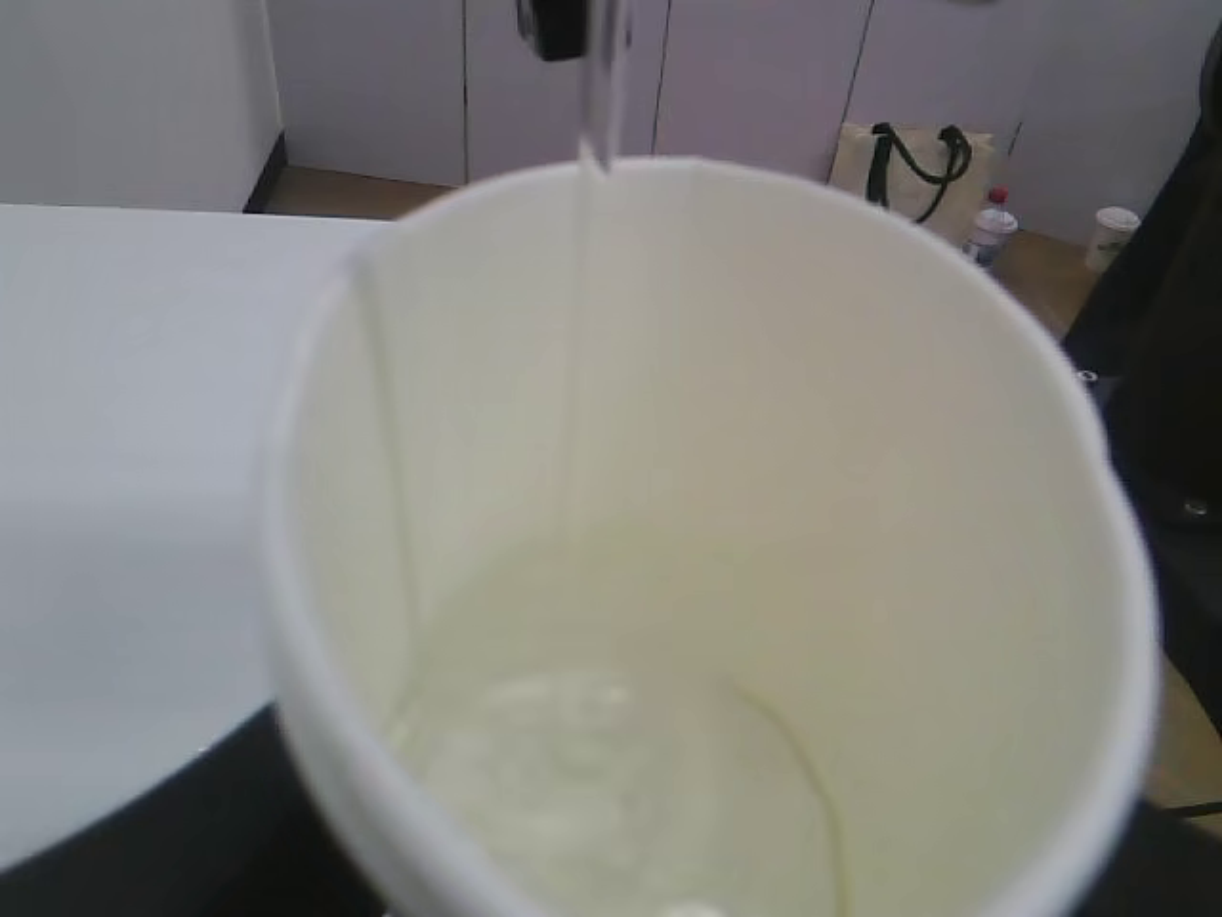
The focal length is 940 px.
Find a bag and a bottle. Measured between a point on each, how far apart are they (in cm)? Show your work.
Bag: at (936, 182), depth ≈ 198.2 cm
Bottle: at (995, 228), depth ≈ 191.9 cm
Gap in the image plane ≈ 14.7 cm
Depth gap = 198.2 - 191.9 = 6.3 cm
Distance = √(gap in the image plane² + depth gap²) = √(14.7² + 6.3²) = 16.0 cm
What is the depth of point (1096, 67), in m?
1.929
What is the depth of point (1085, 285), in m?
2.036
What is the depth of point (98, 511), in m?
0.295
